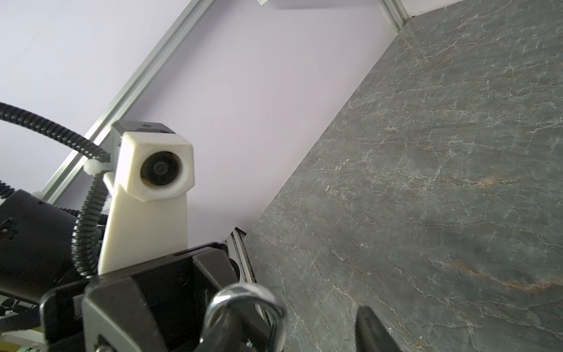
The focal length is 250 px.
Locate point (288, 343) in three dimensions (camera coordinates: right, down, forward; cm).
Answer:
(1.2, 23.1, 36.7)

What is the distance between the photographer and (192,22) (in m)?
0.538

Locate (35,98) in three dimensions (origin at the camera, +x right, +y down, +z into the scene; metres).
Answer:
(-0.470, -0.140, 0.515)

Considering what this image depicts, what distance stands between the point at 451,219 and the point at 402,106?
9.99 inches

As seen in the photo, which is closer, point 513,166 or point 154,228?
point 154,228

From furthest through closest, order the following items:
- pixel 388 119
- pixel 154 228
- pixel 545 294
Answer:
pixel 388 119, pixel 545 294, pixel 154 228

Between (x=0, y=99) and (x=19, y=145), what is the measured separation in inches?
3.19

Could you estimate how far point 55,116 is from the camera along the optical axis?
1.740 ft

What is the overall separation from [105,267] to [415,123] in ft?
1.463

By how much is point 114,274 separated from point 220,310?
9.2 centimetres

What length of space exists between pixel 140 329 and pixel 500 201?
0.334m

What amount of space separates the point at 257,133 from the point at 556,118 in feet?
1.759

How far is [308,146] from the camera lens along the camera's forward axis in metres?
0.693

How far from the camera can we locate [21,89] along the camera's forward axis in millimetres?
507

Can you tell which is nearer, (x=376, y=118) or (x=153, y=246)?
(x=153, y=246)

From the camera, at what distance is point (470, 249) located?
0.834 ft

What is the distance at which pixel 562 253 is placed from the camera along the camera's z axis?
0.654 ft

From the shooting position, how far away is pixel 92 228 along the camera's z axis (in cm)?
15.8

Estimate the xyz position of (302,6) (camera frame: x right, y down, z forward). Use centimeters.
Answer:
(5.4, -39.0, 61.5)

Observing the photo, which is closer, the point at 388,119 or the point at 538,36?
the point at 538,36

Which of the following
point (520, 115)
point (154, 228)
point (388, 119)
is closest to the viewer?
point (154, 228)

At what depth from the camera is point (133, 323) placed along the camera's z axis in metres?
0.112

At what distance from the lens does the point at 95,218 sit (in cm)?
16.0
